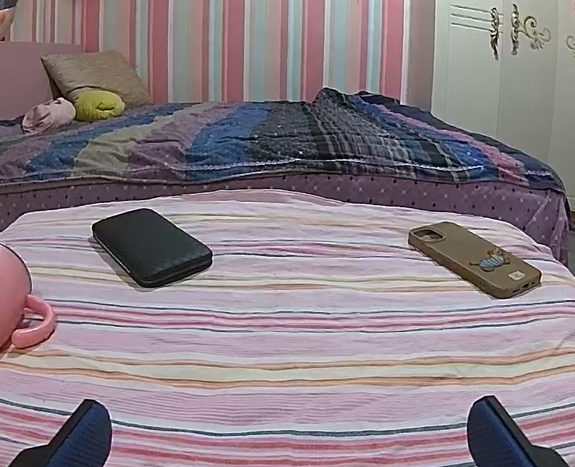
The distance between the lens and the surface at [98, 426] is 9.5 centimetres.
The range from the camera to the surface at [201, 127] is 125.3 centimetres.
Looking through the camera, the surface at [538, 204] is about 95.2 centimetres away.
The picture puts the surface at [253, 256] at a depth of 43.4 centimetres.
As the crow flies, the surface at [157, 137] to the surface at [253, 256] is 82.5 centimetres.
